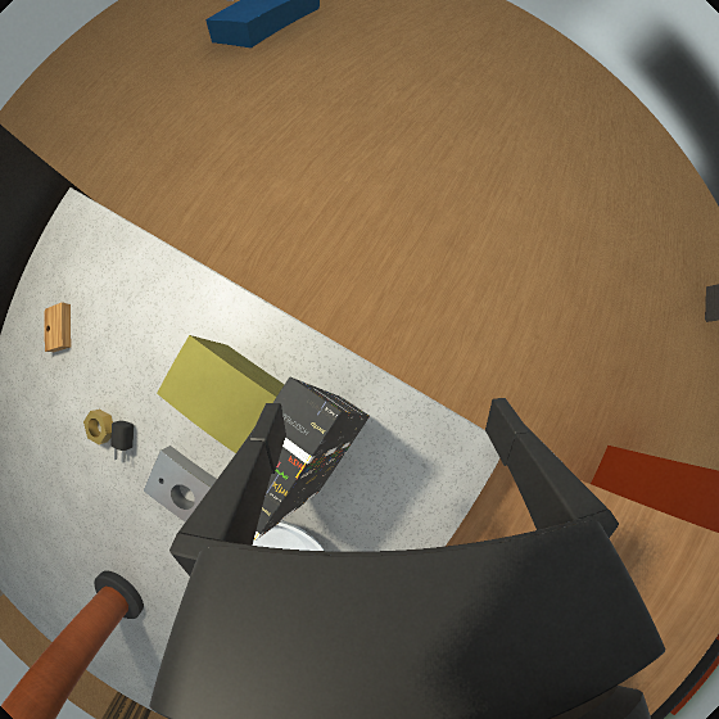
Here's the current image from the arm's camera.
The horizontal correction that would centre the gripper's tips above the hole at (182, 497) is 23.1 cm.
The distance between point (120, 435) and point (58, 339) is 17.2 cm.
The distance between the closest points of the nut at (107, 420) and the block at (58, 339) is 10.2 cm.
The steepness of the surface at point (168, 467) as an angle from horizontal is 1 degree.
